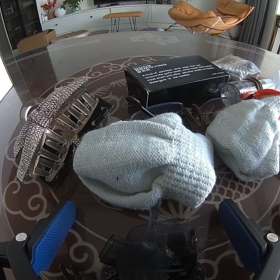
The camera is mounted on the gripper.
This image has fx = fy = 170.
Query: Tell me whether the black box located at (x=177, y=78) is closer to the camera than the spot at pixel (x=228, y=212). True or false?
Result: False
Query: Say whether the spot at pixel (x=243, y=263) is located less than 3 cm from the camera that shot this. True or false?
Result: False
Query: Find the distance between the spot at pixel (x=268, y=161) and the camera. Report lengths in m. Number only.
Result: 0.112
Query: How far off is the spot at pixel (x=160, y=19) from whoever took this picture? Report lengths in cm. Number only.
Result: 201.5
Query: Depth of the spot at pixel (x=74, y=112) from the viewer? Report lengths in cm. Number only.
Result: 13.7
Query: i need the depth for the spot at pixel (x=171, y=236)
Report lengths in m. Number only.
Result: 0.084
